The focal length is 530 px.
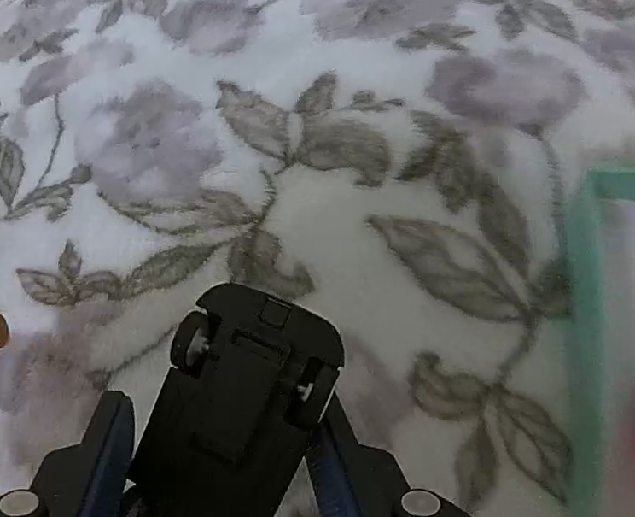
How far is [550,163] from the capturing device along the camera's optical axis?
0.615 feet

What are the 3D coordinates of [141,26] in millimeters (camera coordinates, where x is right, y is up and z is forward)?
(-89, 125, 249)

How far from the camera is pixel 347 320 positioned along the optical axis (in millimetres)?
170

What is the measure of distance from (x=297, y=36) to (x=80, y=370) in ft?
0.57

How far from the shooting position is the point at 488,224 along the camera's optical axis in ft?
0.59

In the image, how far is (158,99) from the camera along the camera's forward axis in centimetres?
22.2

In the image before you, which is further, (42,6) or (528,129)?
(42,6)

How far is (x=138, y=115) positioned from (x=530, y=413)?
0.643ft

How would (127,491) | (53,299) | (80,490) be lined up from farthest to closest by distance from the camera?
(53,299)
(127,491)
(80,490)

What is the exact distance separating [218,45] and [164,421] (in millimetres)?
190

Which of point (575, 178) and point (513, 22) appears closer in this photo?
point (575, 178)

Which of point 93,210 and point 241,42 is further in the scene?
point 241,42

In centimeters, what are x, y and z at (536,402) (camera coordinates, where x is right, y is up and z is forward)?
(7.1, -4.4, 15.3)

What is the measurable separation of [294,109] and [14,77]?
0.17m

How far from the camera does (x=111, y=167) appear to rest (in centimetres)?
20.8

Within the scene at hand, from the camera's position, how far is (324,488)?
0.318ft

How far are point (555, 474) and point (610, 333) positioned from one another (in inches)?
1.93

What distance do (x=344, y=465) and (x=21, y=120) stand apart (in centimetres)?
23.3

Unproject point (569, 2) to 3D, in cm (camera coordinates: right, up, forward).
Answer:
(13.7, 13.0, 22.9)

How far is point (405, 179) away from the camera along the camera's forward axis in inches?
7.48

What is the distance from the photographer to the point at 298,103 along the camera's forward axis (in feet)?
0.69

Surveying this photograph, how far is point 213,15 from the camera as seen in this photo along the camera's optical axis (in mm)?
244

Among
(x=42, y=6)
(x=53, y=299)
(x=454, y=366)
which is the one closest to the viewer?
(x=454, y=366)
